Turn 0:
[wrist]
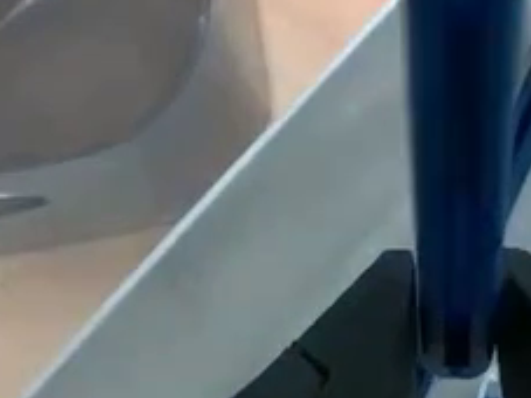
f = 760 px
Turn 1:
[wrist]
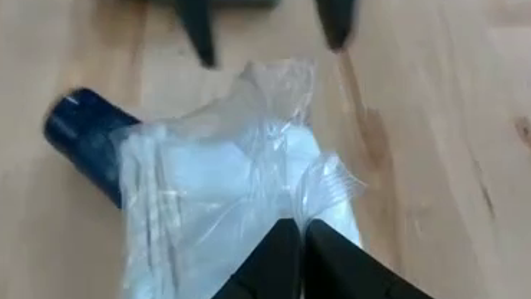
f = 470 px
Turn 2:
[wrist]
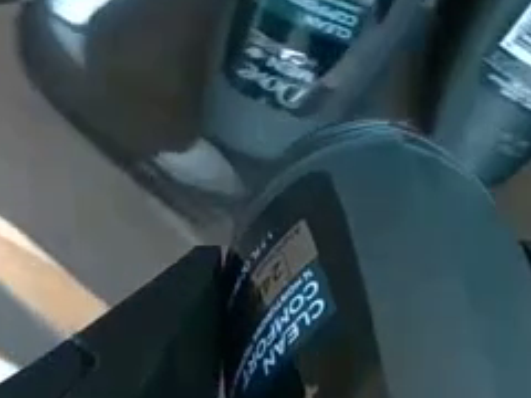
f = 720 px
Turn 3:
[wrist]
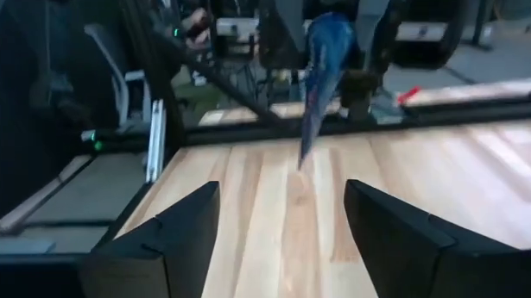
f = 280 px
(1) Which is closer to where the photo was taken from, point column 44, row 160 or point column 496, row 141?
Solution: point column 496, row 141
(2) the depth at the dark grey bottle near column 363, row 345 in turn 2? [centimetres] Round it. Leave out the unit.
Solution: 7
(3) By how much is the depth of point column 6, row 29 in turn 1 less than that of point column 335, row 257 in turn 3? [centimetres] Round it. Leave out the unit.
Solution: 5
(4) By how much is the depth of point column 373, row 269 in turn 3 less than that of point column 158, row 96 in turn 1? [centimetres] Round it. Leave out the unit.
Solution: 14
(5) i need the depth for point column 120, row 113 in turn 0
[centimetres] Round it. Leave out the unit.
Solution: 22
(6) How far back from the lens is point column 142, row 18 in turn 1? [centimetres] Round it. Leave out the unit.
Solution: 26
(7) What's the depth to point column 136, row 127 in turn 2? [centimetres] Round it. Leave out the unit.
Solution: 20
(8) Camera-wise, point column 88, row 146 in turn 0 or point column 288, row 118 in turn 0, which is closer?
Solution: point column 288, row 118 in turn 0
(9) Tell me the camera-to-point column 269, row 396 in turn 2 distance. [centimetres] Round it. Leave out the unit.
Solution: 8
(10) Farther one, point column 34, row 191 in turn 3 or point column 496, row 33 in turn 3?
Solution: point column 496, row 33 in turn 3
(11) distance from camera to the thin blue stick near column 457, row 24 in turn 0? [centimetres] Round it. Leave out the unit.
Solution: 6
